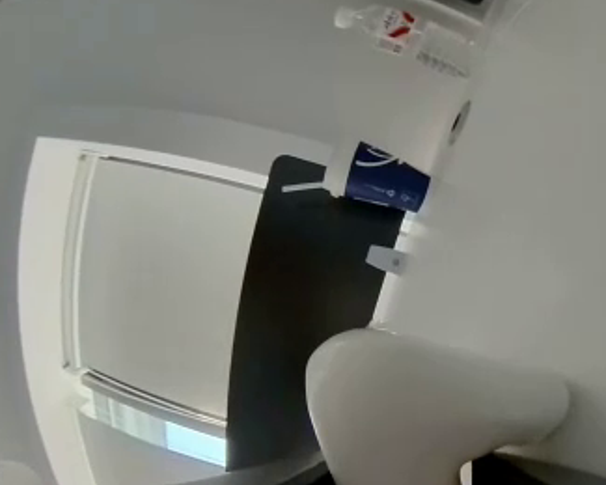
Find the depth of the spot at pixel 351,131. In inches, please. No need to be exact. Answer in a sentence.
From the lens, the spot at pixel 351,131 is about 22 inches away.
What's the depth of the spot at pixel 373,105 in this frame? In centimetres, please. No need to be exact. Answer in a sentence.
The spot at pixel 373,105 has a depth from the camera of 56 centimetres.
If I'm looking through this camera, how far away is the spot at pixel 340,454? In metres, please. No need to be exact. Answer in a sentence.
Relative to the camera, the spot at pixel 340,454 sits at a depth of 0.07 metres.
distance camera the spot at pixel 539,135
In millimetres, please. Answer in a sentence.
The distance between the lens and the spot at pixel 539,135 is 130 millimetres.
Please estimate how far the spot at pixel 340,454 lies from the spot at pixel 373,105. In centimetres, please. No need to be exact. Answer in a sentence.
The actual distance between the spot at pixel 340,454 and the spot at pixel 373,105 is close to 61 centimetres.
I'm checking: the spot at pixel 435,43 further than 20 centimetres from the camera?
yes
